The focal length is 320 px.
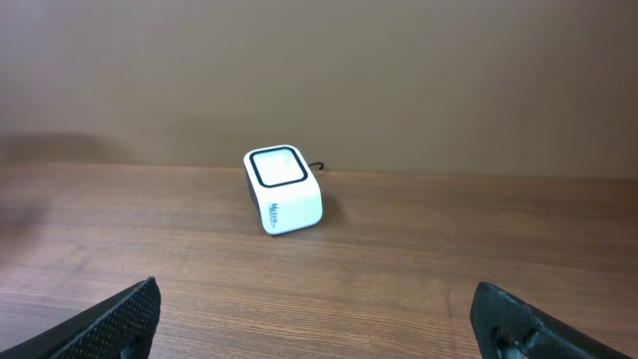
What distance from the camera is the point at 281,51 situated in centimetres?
55.9

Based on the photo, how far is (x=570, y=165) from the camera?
1.836ft

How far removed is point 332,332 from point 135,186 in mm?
493

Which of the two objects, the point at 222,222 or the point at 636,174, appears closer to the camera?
the point at 222,222

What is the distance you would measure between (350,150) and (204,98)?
0.299m

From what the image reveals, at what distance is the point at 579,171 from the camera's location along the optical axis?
0.562 m

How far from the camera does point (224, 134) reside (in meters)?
0.652

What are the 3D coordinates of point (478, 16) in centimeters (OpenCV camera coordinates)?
(24.6, -24.6, 48.5)

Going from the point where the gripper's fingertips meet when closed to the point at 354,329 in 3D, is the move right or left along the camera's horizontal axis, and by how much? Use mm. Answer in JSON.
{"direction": "right", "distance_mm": 37}

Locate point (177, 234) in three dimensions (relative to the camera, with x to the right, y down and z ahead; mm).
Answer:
(-198, 80, 463)

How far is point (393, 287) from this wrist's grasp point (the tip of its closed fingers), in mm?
284

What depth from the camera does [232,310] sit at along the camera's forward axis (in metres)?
0.332

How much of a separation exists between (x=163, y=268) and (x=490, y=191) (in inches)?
19.94

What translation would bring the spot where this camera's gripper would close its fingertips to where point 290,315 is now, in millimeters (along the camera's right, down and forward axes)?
(-25, 102, 229)

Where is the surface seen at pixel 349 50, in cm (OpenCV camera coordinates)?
(5.6, -21.5, 53.9)

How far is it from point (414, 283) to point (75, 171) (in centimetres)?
73.6

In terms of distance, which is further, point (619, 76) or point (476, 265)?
point (619, 76)

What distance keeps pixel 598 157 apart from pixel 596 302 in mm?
342

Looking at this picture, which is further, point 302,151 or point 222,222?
point 302,151

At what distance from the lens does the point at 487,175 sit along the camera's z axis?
595 mm

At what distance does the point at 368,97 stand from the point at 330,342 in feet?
1.345

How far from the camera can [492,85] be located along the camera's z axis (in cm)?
52.4

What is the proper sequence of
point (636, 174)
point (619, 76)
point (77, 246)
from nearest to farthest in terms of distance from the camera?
point (77, 246) → point (619, 76) → point (636, 174)

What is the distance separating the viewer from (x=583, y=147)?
54.3 cm

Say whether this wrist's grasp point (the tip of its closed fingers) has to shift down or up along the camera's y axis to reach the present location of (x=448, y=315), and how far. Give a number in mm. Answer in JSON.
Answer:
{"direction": "down", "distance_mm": 99}

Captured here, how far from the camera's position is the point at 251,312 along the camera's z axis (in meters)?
0.328

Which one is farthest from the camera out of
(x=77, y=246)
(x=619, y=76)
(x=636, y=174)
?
(x=636, y=174)
